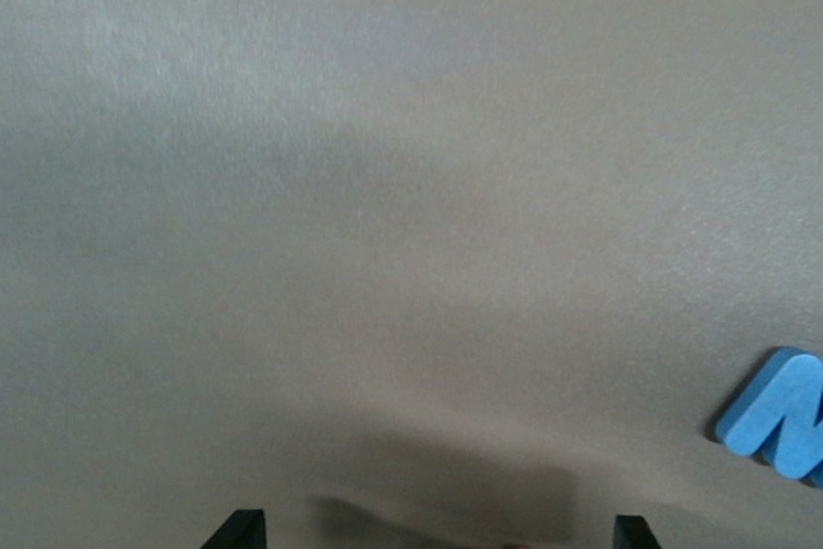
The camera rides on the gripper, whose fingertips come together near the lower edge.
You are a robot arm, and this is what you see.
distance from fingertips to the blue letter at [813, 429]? 103 mm.
